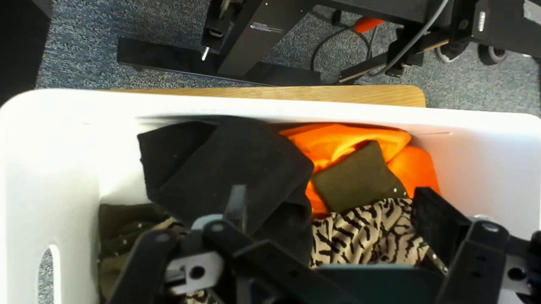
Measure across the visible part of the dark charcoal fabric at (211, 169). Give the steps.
True size: about 13.9 cm
Endpoints: (139, 147), (308, 200)
Size in pixels = sqrt((308 - 139)^2 + (200 - 147)^2) = 177 px
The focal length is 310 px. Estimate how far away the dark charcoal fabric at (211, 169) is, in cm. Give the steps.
Depth = focal length * true size / size in pixels = 310 * 13.9 / 177 = 24.3 cm
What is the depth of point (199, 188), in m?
0.209
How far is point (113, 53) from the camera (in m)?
0.927
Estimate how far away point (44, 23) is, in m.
0.851
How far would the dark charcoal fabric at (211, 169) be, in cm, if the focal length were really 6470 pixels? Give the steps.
Depth = focal length * true size / size in pixels = 6470 * 13.9 / 177 = 508.1 cm
